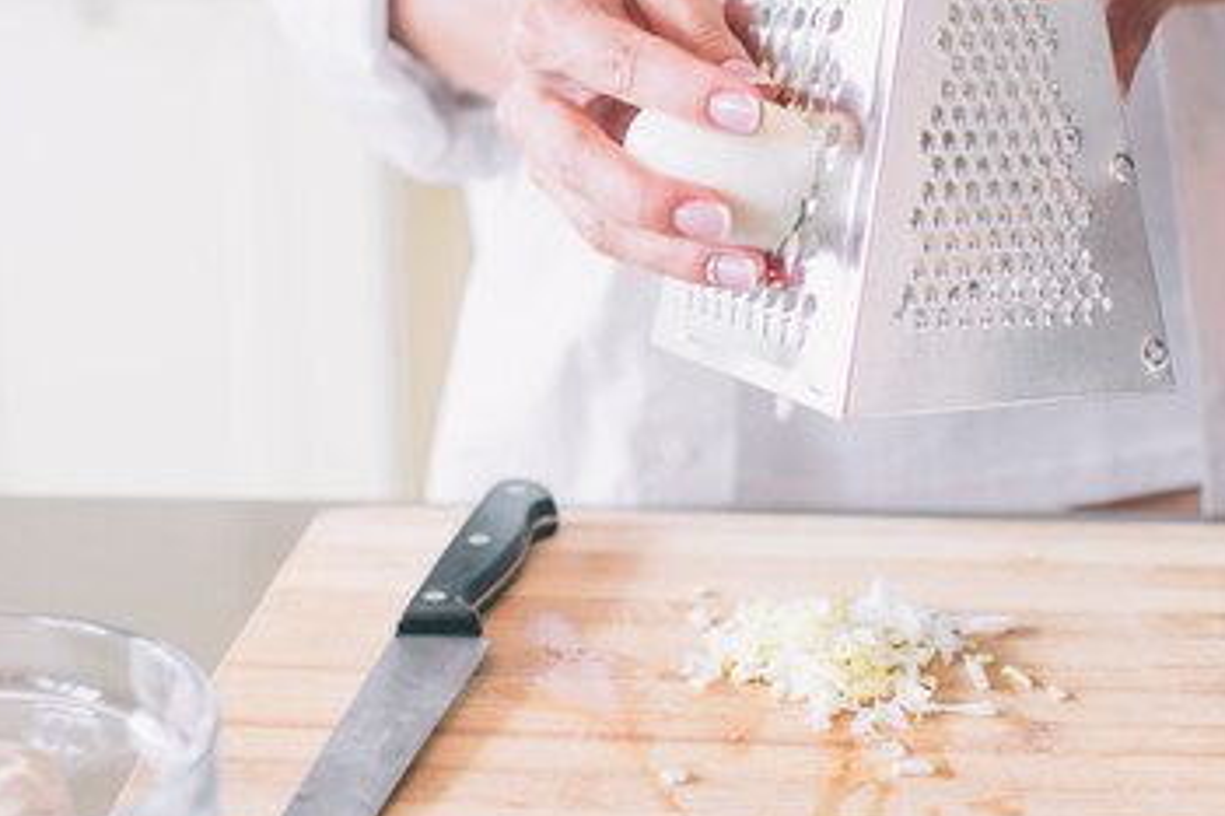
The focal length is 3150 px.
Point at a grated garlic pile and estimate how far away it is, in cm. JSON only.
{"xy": [841, 656], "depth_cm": 86.4}
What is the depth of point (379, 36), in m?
1.108
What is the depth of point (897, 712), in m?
0.848
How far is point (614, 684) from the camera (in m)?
0.877
